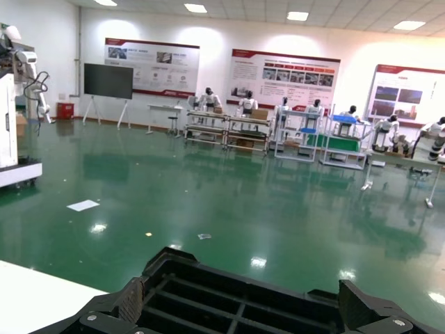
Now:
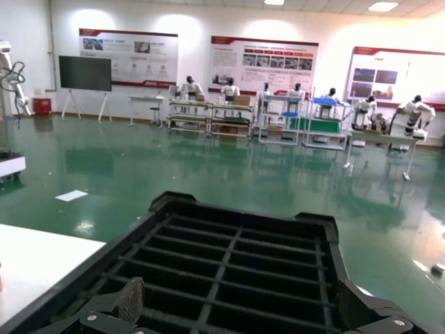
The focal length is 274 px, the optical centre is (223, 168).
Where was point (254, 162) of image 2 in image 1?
[268, 177]
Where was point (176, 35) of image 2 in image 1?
[198, 47]
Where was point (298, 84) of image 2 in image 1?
[318, 100]
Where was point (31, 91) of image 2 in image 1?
[56, 96]
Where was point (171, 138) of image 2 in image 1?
[187, 148]
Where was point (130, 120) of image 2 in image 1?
[148, 128]
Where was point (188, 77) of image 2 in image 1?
[207, 89]
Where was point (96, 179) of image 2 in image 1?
[110, 189]
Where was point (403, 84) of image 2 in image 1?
[428, 104]
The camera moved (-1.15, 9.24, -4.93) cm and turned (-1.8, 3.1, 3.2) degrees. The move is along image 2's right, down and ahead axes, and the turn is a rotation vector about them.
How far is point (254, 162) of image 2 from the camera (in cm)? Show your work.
Same point in image 1: (268, 177)
Lens distortion: small
Without the rotation = (268, 177) rotated by (1.8, -3.1, -3.2) degrees = (253, 166)
Disparity in y = 166 − 162 = 4 px, too small to triangulate
Depth by eye ≈ 434.2 cm
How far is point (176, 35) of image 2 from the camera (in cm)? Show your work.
Same point in image 1: (198, 47)
Lens distortion: small
Without the rotation = (198, 47) rotated by (1.8, -3.1, -3.2) degrees = (175, 38)
Disparity in y = 38 − 35 = 3 px, too small to triangulate
Depth by eye ≈ 639.7 cm
